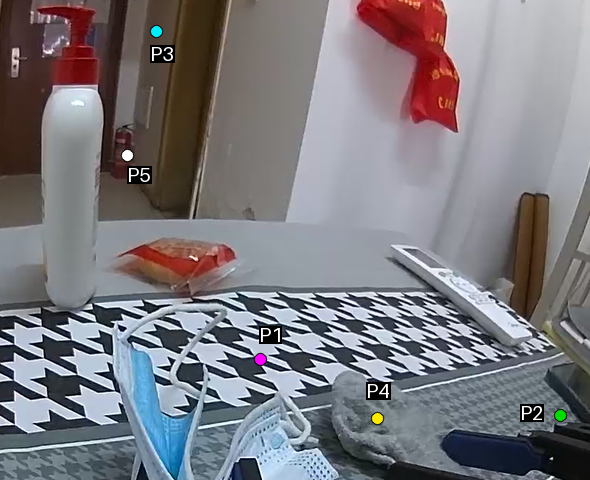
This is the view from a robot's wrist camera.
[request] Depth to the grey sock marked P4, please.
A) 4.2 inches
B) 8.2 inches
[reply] B
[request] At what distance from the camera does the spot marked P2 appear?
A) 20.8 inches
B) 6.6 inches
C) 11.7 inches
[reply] C
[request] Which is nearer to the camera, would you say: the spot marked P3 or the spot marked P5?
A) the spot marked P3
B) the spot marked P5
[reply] A
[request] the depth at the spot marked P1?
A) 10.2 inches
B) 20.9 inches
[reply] A
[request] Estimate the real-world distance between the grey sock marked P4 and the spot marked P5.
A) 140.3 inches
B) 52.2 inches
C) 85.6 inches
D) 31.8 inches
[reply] A
